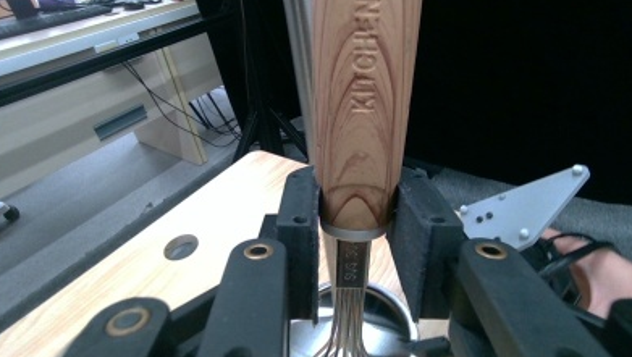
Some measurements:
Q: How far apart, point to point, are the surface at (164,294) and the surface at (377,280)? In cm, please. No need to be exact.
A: 27 centimetres
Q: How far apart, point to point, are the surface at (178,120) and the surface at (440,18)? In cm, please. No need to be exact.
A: 115 centimetres
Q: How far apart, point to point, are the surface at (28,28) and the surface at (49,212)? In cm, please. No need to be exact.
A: 78 centimetres
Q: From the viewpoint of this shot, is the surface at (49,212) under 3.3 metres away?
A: yes
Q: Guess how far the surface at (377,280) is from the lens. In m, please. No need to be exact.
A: 0.42 metres
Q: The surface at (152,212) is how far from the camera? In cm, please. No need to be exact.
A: 148 centimetres
